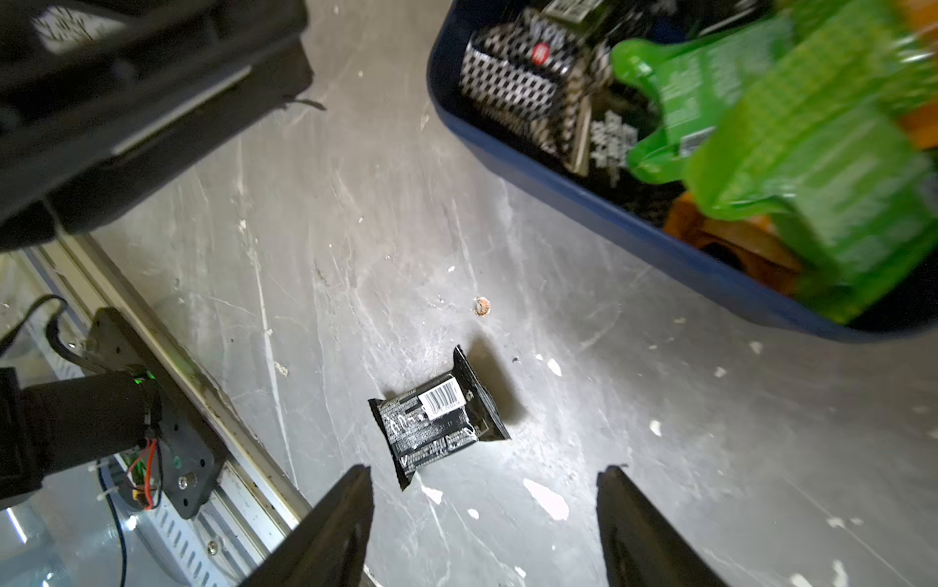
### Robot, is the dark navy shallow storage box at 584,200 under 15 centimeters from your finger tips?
yep

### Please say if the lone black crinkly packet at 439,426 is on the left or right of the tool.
left

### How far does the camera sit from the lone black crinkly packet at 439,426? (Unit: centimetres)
18.1

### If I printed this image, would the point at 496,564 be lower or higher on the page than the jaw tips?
lower

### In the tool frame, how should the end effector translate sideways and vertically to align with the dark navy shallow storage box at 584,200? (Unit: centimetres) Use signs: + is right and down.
3.8, -6.3

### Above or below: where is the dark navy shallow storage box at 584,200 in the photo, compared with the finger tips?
above

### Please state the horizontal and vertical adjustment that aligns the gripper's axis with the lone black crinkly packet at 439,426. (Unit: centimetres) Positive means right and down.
-2.1, 5.3

